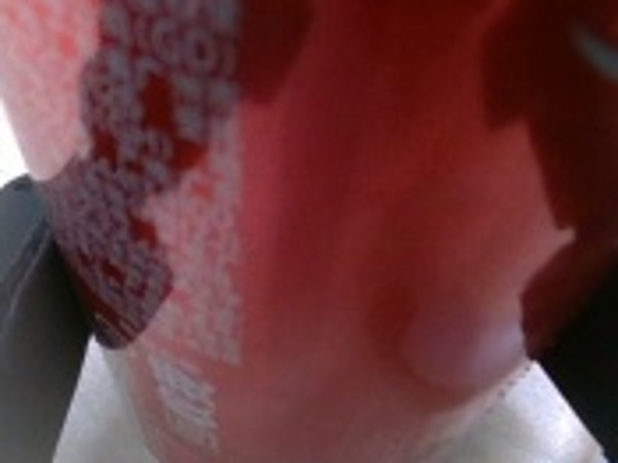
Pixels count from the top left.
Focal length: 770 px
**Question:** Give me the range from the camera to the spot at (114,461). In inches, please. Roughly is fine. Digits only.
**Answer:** 5

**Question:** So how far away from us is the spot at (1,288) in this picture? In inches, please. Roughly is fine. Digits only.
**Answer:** 3

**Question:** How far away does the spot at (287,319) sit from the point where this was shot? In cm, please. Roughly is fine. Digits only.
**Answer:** 6

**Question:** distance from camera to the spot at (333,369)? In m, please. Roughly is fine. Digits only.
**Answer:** 0.06

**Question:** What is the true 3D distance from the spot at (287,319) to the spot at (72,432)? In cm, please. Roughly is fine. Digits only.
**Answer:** 7

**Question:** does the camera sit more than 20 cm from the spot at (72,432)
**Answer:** nope

